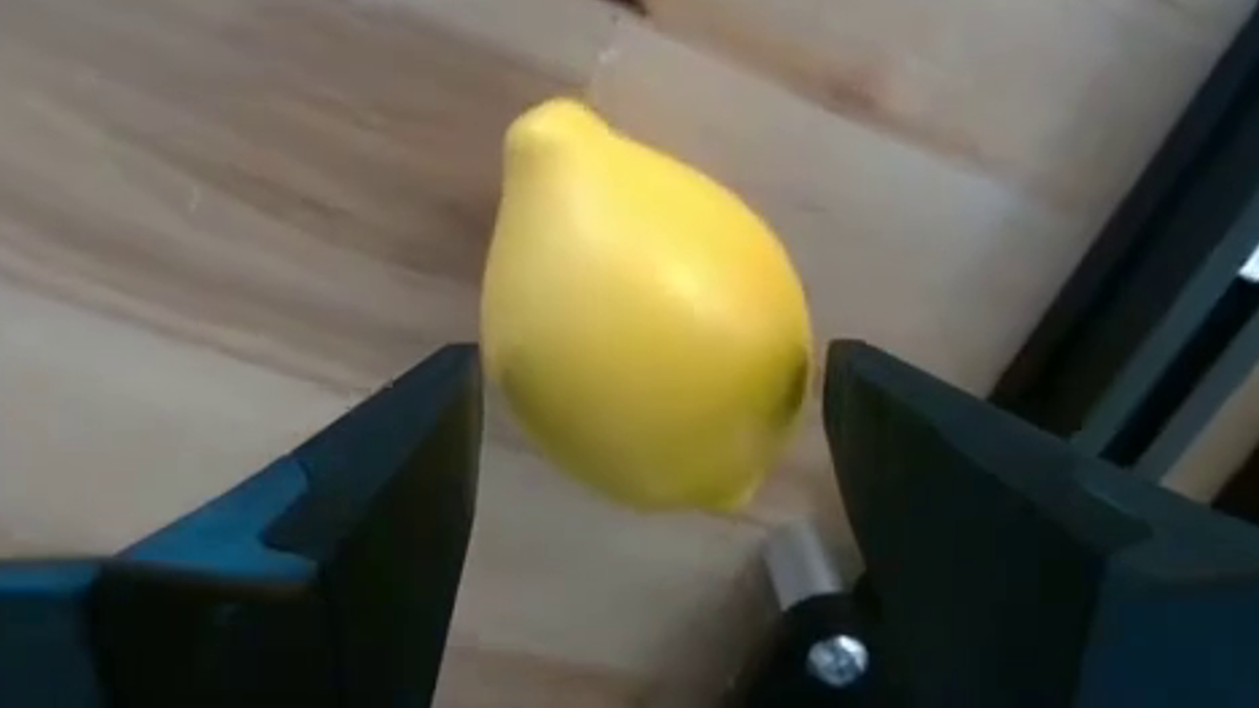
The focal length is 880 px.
In reality, the yellow lemon at x=646, y=310 is 0.05 m wide.
